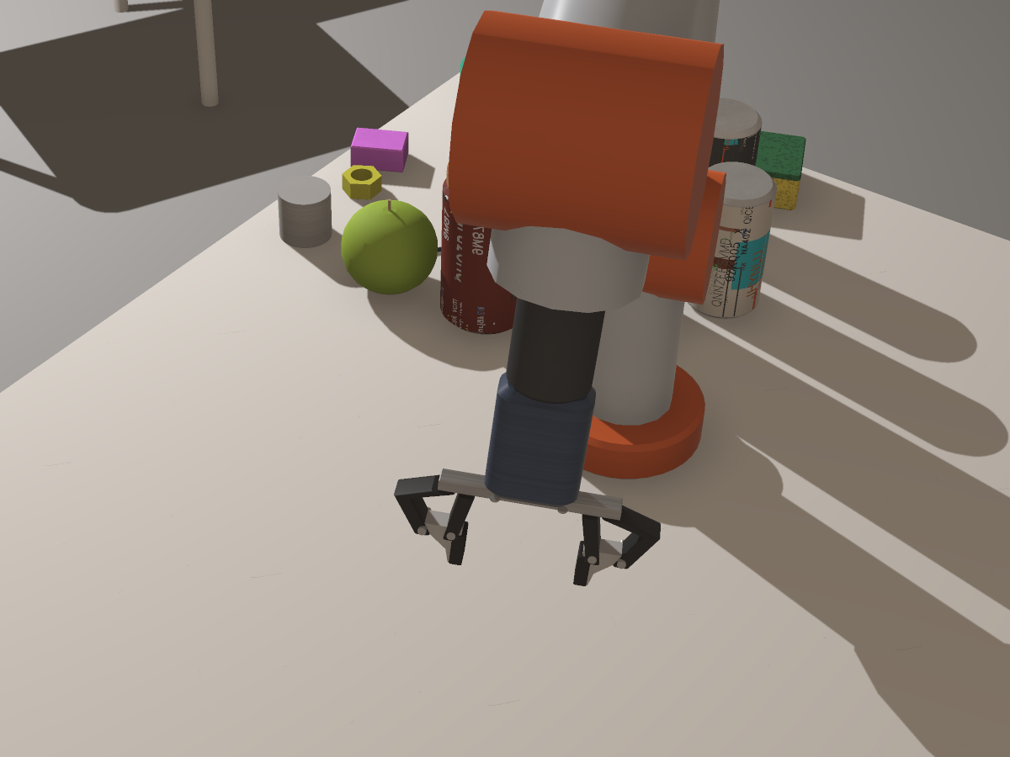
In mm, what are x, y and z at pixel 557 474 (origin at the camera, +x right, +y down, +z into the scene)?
(26, 47, 845)

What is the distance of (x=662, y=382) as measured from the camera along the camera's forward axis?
131.4cm

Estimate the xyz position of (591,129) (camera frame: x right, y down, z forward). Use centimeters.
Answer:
(3.6, -10.4, 72.4)

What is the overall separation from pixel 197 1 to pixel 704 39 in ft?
6.06

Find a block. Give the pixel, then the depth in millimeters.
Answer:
(380, 149), 1644 millimeters

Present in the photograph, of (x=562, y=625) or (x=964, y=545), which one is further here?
(x=964, y=545)

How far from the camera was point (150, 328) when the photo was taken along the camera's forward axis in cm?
145.6

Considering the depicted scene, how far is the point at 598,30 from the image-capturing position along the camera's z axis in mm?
748

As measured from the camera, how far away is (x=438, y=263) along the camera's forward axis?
5.069ft

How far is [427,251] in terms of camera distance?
57.92 inches

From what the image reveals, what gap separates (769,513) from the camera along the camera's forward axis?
1.31 metres

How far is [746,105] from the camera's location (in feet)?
5.05

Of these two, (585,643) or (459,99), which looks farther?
(585,643)

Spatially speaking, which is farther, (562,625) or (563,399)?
(562,625)

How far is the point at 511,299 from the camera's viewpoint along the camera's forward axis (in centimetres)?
144.5

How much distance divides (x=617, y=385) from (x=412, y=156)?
18.44 inches

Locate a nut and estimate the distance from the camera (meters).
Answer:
(361,182), 1.611 meters

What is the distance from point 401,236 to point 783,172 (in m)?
0.39

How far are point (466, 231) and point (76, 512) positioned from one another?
0.38 meters
